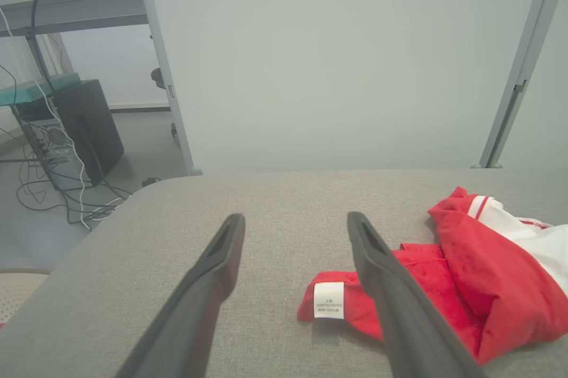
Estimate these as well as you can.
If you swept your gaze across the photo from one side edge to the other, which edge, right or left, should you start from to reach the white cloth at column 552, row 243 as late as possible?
Left
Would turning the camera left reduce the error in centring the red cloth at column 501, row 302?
No
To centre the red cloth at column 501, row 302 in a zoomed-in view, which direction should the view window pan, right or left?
Right
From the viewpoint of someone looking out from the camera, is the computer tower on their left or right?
Left
